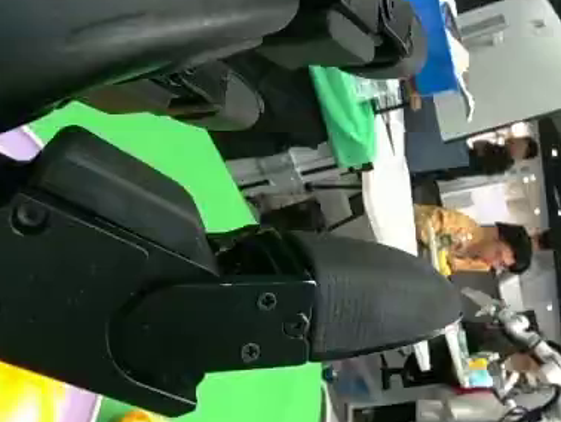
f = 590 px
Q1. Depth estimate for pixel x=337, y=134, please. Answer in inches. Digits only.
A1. 39.0

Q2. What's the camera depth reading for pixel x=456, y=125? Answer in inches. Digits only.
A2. 51.3

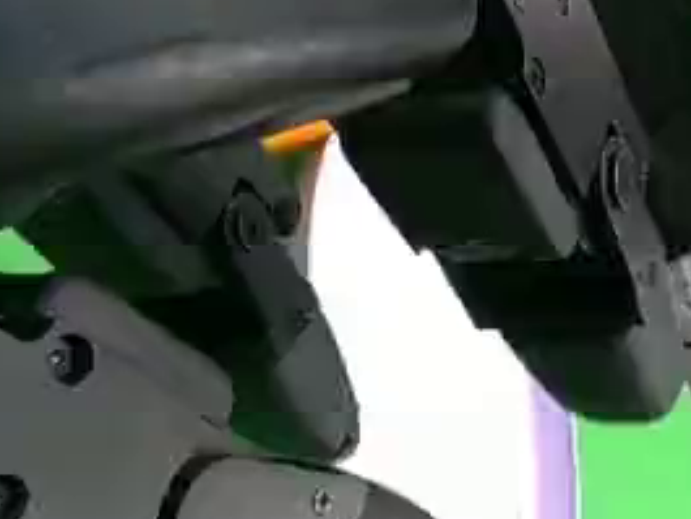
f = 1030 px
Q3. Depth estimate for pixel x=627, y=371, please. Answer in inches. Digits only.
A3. 5.9

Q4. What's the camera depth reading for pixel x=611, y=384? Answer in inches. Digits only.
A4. 6.0

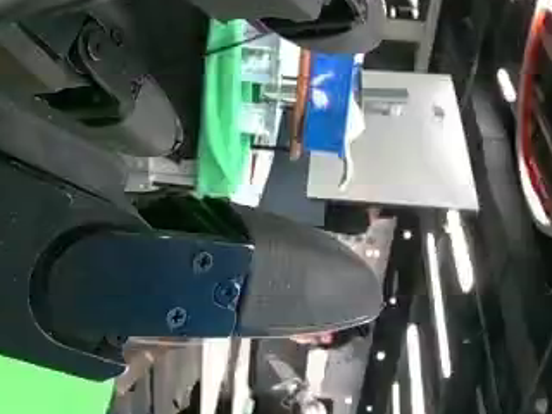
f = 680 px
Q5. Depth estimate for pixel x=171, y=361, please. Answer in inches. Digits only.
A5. 170.8

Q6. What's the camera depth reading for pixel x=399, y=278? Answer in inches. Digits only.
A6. 235.3

